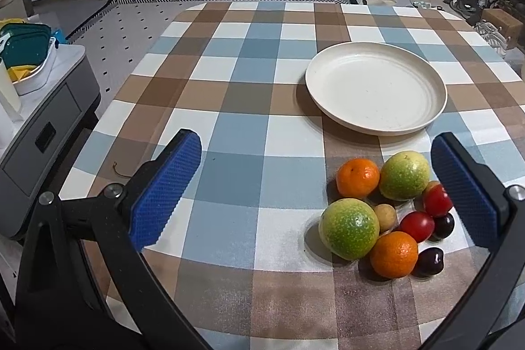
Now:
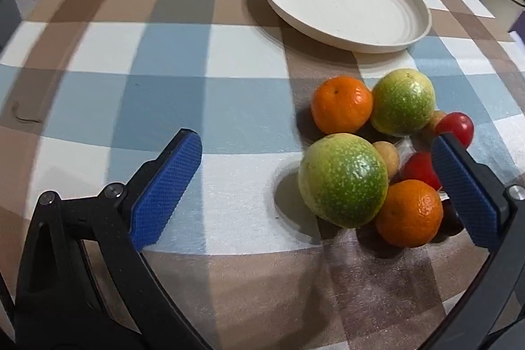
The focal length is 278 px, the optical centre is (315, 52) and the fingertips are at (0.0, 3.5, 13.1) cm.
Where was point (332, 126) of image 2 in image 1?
[348, 193]
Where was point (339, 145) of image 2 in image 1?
[343, 206]
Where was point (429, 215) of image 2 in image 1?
[403, 256]
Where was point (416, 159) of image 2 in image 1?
[409, 216]
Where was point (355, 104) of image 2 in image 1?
[363, 179]
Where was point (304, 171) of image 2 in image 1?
[321, 221]
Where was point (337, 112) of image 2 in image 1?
[350, 184]
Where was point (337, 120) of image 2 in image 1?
[351, 189]
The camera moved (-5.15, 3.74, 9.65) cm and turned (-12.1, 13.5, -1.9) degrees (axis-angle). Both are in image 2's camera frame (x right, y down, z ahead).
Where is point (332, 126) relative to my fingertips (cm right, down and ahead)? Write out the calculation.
Same point in image 1: (348, 193)
Lens distortion: large, but it has little effect on this depth
With the camera's turn undone = (348, 193) rotated by (12.1, -13.5, 1.9) degrees = (279, 125)
Shift in x = 279 - 332 = -53 px
Pixels from centre = 279 - 315 = -36 px
Depth = (focal length * move right - pixels from centre * move ahead) / shift = (278 * (-5.15) - (-36) * 9.65) / (-53) = (-1431.7 - (-347.4)) / (-53) = -1084.3 / (-53) = 20.5 cm
Right of the camera ≈ 1.3 cm
Down from the camera ≈ 5.6 cm
Offset = (right, down, depth) - fingertips = (1.3, 5.6, 20.5) - (0.0, 3.5, 13.1) = (1.3, 2.1, 7.4) cm
If I closed now, would that point be between the fingertips? no
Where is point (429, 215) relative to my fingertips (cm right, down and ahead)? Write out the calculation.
Same point in image 1: (403, 256)
Lens distortion: large, but it has little effect on this depth
With the camera's turn undone = (403, 256) rotated by (12.1, -13.5, 1.9) degrees = (324, 172)
Shift in x = 324 - 429 = -105 px
Pixels from centre = 324 - 315 = 9 px
Depth = (focal length * move right - pixels from centre * move ahead) / shift = (278 * (-5.15) - 9 * 9.65) / (-105) = (-1431.7 - 86.85) / (-105) = -1518.55 / (-105) = 14.5 cm
Right of the camera ≈ 7.3 cm
Down from the camera ≈ 10.5 cm
Offset = (right, down, depth) - fingertips = (7.3, 10.5, 14.5) - (0.0, 3.5, 13.1) = (7.3, 7.0, 1.4) cm
If I closed now, would that point be between the fingertips? no
